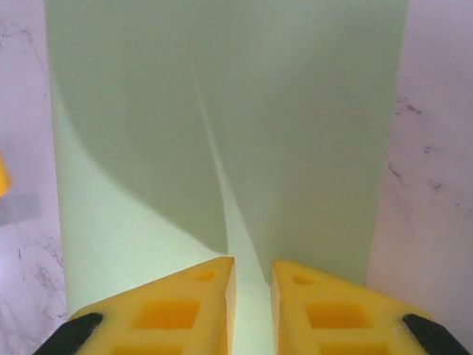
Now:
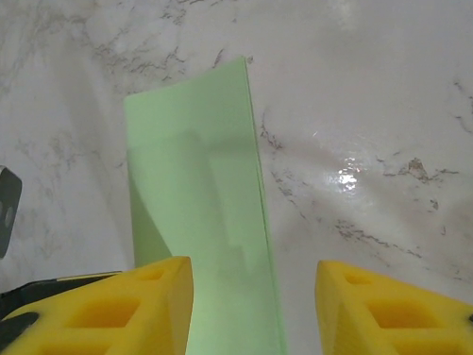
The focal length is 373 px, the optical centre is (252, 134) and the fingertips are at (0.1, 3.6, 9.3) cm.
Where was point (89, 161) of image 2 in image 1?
[17, 45]
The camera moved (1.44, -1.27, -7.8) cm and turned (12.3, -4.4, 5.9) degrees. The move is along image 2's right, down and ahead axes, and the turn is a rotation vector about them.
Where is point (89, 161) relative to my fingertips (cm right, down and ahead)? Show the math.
Same point in image 1: (17, 45)
Lens distortion: small
Without the rotation = (17, 45) rotated by (-12.3, 4.4, -5.9) degrees = (56, 150)
Shift in x = 56 - 89 = -33 px
Pixels from centre = 56 - 252 = -196 px
Depth = (focal length × move right - pixels from centre × move ahead) / shift = (373 × 1.44 - (-196) × (-7.8)) / (-33) = (537.12 - 1528.8) / (-33) = -991.68 / (-33) = 30.1 cm
Right of the camera = (x - centre x) × depth / focal length = (89 - 252) × 30.1 / 373 = -13.2 cm
Down from the camera = (y - centre y) × depth / focal length = (161 - 134) × 30.1 / 373 = 2.2 cm
Offset = (right, down, depth) - fingertips = (-13.2, 2.2, 30.1) - (0.1, 3.6, 9.3) = (-13.3, -1.4, 20.8) cm
Between the fingers? no
